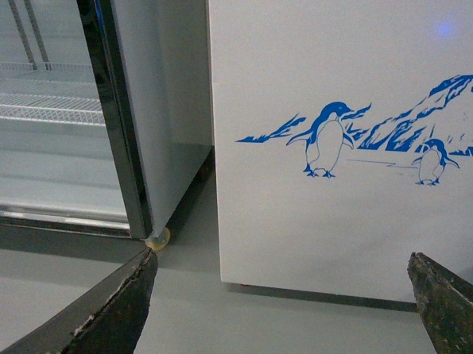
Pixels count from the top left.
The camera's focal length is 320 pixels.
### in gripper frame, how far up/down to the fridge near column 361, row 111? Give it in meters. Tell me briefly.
It's 0.049 m down.

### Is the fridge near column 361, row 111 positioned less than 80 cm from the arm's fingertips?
Yes

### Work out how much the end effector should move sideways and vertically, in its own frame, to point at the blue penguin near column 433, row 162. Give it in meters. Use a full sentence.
It's 0.254 m right and 0.119 m down in the gripper's frame.

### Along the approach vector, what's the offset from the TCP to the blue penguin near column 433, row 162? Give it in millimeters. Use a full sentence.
Along where the gripper points, the separation between its tips and the blue penguin near column 433, row 162 is 344 mm.

